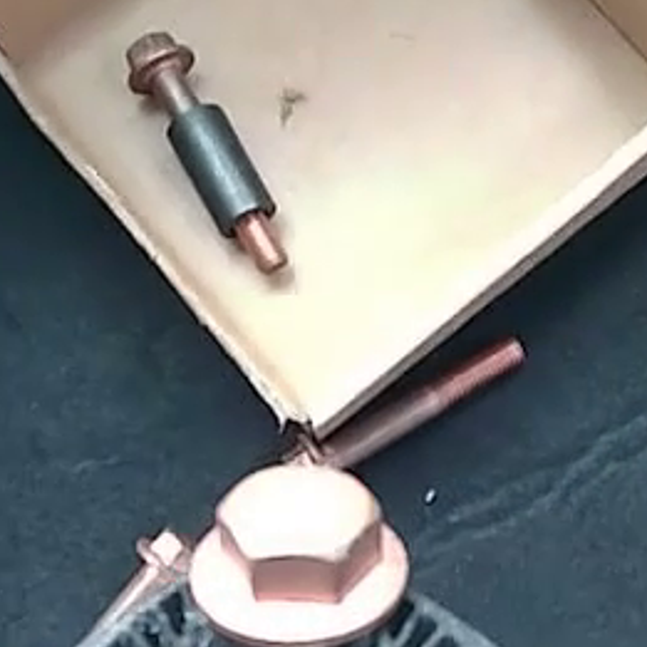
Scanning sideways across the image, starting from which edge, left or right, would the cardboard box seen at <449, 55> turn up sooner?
right
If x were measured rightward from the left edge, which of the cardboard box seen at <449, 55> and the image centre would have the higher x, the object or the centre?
the object
